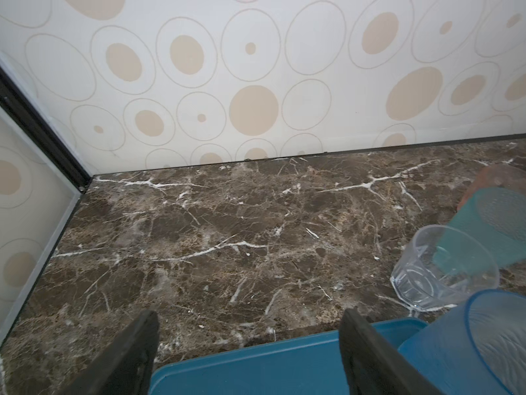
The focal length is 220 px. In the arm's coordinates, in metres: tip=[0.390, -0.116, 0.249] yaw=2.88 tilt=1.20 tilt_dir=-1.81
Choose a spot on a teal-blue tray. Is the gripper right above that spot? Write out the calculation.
Teal-blue tray: pixel (297, 365)
Going straight down, the gripper lands at: (257, 382)
Gap right in the picture ~ 0.050 m
Gap up in the picture ~ 0.014 m
Picture right, in the arm's axes = (cos(yaw), sin(yaw)) = (cos(2.88), sin(2.88)) = (-0.966, 0.259)
Picture up, in the arm's axes = (-sin(yaw), cos(yaw)) = (-0.259, -0.966)
Move = gap right * picture right + gap up * picture up = 0.050 * (-0.966, 0.259) + 0.014 * (-0.259, -0.966) = (-0.052, -0.001) m
Target = tip + move = (0.390, -0.116) + (-0.052, -0.001) = (0.338, -0.117) m
Length of the move = sqrt((-0.052)**2 + (-0.001)**2) = 0.052 m
Lined up (within 0.02 m)? 0.052 >= 0.02, so no
